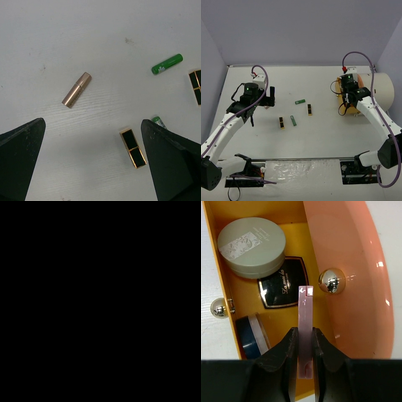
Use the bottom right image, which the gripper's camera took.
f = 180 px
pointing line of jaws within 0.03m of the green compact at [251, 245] no
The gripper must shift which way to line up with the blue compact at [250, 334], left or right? left
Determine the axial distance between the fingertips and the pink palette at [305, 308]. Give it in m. 0.005
